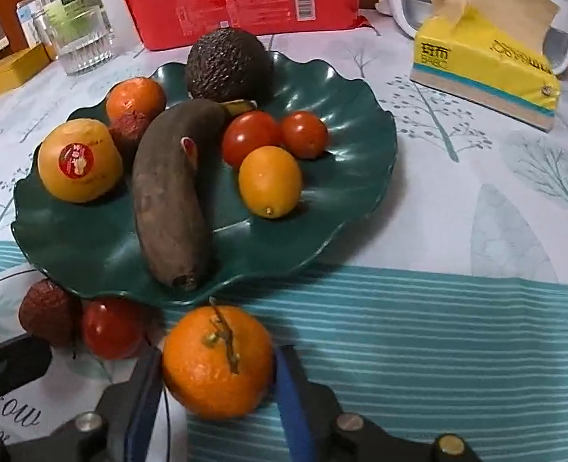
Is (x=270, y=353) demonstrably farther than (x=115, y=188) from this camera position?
No

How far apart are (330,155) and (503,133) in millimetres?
157

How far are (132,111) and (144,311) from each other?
0.15 meters

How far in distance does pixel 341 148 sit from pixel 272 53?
126mm

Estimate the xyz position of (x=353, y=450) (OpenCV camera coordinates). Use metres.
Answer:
(0.018, 0.049, 0.069)

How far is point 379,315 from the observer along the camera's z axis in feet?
0.47

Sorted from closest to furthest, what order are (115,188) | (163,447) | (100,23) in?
(163,447) < (115,188) < (100,23)

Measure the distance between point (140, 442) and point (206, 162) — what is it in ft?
0.52

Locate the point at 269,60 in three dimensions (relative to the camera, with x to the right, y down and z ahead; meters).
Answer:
(-0.006, -0.125, 0.238)

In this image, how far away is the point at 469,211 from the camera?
18.1 centimetres

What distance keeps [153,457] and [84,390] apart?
45mm

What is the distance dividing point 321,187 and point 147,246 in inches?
3.66

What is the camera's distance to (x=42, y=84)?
41.0cm

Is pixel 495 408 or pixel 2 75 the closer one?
pixel 495 408

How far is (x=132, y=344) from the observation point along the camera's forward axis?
0.408 ft

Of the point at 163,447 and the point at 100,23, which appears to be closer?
the point at 163,447

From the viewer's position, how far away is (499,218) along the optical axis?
17.6 centimetres

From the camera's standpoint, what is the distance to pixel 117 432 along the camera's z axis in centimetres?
6.6

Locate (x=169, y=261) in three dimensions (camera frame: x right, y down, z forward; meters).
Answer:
(-0.044, 0.012, 0.130)

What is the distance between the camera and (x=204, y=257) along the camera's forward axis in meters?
0.14

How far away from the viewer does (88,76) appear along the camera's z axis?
1.261ft

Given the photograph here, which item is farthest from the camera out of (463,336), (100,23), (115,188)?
(100,23)

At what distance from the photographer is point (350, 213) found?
14.9cm
